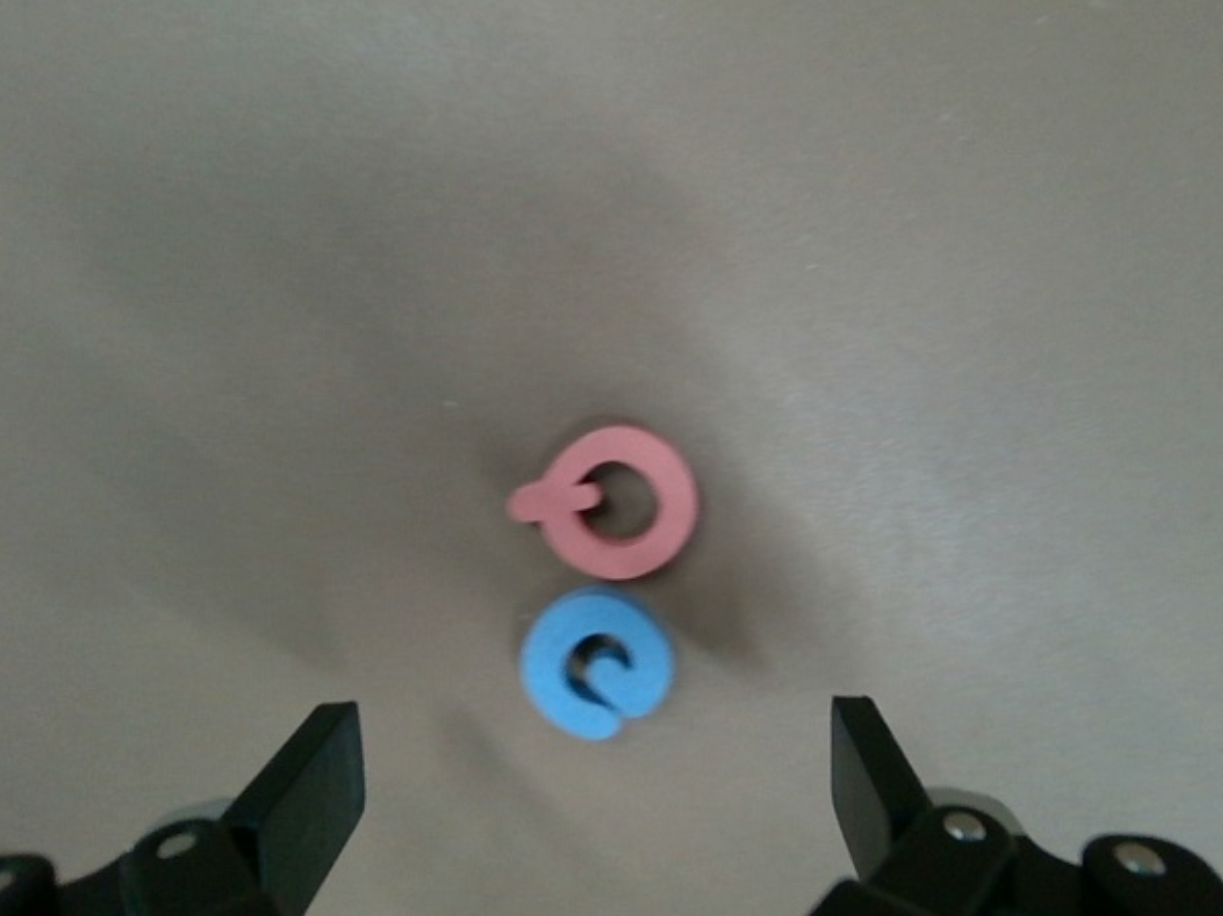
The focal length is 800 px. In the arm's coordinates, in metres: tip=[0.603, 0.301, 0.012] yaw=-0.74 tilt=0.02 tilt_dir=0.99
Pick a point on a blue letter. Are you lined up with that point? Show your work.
Blue letter: at (596, 665)
Where the gripper would land: (599, 695)
Offset right in the picture ≈ 0.000 m
Offset up in the picture ≈ 0.007 m
Picture right, in the arm's axes = (cos(yaw), sin(yaw)) = (cos(-0.74), sin(-0.74)) = (0.738, -0.674)
Picture up, in the arm's axes = (-sin(yaw), cos(yaw)) = (0.674, 0.738)
Move = offset right * picture right + offset up * picture up = 0.000 * (0.738, -0.674) + 0.007 * (0.674, 0.738) = (0.005, 0.005) m
New position = tip + move = (0.603, 0.301) + (0.005, 0.005) = (0.608, 0.306) m
Distance to move = sqrt(0.005^2 + 0.005^2) = 0.007 m
Lined up (within 0.02 m)? 0.007 < 0.02, so yes
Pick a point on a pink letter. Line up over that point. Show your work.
Pink letter: at (620, 503)
Where the gripper would land: (599, 695)
Offset right in the picture ≈ 0.005 m
Offset up in the picture ≈ 0.042 m
Picture right, in the arm's axes = (cos(yaw), sin(yaw)) = (cos(-0.74), sin(-0.74)) = (0.738, -0.674)
Picture up, in the arm's axes = (-sin(yaw), cos(yaw)) = (0.674, 0.738)
Move = offset right * picture right + offset up * picture up = 0.005 * (0.738, -0.674) + 0.042 * (0.674, 0.738) = (0.032, 0.028) m
New position = tip + move = (0.603, 0.301) + (0.032, 0.028) = (0.635, 0.329) m
Distance to move = sqrt(0.032^2 + 0.028^2) = 0.043 m
Already lined up (within 0.02 m)? 0.043 >= 0.02, so no
